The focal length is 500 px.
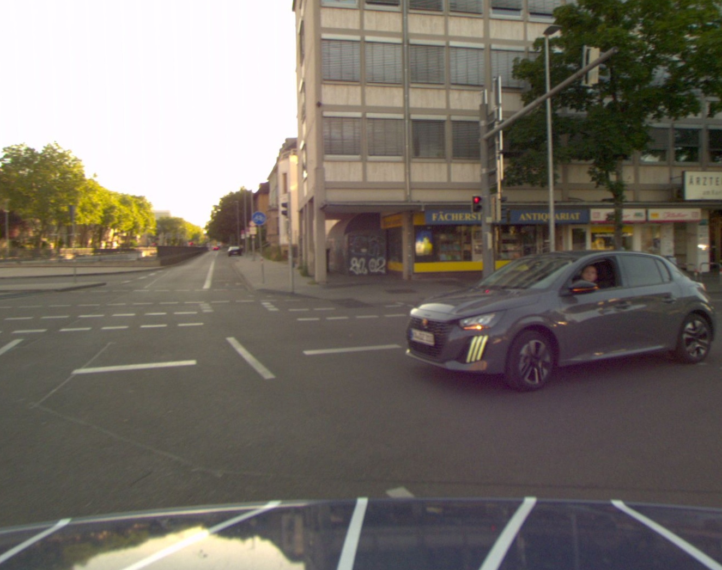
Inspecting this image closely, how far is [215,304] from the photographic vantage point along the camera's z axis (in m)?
14.8

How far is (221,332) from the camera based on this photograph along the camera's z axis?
9999 millimetres

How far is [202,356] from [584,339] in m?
5.46

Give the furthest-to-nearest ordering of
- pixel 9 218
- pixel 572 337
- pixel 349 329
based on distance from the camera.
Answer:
pixel 9 218
pixel 349 329
pixel 572 337

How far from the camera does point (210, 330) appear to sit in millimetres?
10308

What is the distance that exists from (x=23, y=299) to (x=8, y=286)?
6.96 metres

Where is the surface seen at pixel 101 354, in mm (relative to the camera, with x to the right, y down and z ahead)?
(-4161, 1092, 8087)

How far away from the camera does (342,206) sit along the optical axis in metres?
17.8

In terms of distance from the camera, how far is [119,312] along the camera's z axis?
12.8 meters

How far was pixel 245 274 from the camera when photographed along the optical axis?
2984 centimetres

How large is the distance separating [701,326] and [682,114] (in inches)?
639

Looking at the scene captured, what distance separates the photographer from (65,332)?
32.9 feet

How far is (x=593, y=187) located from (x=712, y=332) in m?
12.9

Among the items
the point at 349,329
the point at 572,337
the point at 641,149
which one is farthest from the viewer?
the point at 641,149

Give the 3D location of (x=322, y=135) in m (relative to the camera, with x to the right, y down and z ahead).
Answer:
(-1.50, -5.96, 19.34)

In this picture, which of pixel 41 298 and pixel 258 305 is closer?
pixel 258 305

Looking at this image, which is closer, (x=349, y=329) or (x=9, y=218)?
(x=349, y=329)

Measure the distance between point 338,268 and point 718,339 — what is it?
22.0 metres

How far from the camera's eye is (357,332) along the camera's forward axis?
9809 mm

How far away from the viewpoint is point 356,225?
2441cm

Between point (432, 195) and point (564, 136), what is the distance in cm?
547

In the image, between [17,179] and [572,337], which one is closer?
[572,337]

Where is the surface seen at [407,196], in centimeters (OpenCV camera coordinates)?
(193, -366, 2014)
